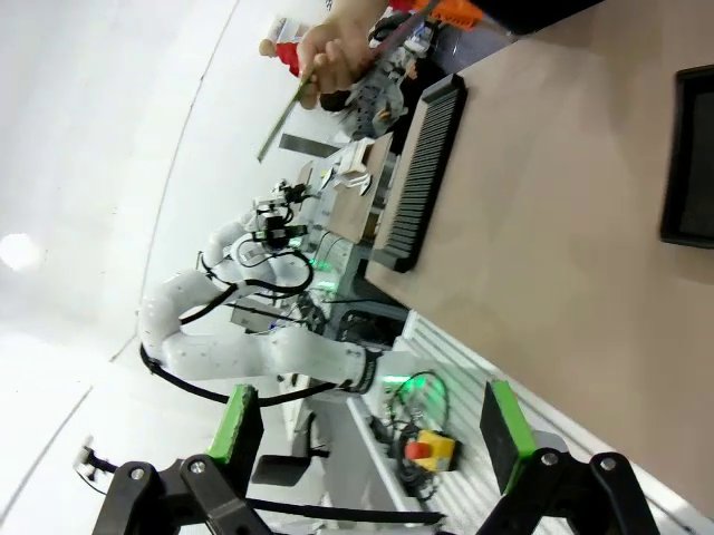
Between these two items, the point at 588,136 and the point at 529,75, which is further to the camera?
the point at 529,75

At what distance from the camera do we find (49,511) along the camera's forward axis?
174.5 cm

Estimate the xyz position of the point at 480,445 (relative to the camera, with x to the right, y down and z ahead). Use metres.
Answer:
(0.241, 0.335, 0.723)

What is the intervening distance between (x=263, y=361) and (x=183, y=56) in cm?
501.2

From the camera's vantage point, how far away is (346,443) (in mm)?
1221

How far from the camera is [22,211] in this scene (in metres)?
4.116

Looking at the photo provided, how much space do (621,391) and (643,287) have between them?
107 mm

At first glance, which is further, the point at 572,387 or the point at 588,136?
the point at 588,136

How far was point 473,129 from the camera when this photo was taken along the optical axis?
774 millimetres

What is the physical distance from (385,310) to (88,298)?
187.99 inches

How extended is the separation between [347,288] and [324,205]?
1237 millimetres

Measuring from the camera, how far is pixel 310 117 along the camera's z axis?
5098 millimetres

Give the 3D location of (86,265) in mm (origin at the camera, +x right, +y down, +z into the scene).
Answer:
(-3785, -144, 4709)

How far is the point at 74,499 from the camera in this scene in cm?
197.4

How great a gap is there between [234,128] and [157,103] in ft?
3.667

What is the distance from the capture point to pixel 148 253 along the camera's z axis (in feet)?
16.386

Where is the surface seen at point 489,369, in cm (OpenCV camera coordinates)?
(26.9, 19.2, 78.3)

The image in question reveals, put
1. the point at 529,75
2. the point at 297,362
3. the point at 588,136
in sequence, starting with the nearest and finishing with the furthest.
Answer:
the point at 588,136, the point at 529,75, the point at 297,362

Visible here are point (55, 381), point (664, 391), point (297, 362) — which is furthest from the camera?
point (55, 381)

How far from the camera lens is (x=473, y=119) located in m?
0.780

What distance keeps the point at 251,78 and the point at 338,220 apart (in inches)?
133.41

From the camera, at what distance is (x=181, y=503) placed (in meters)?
0.084

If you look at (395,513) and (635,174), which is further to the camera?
(395,513)
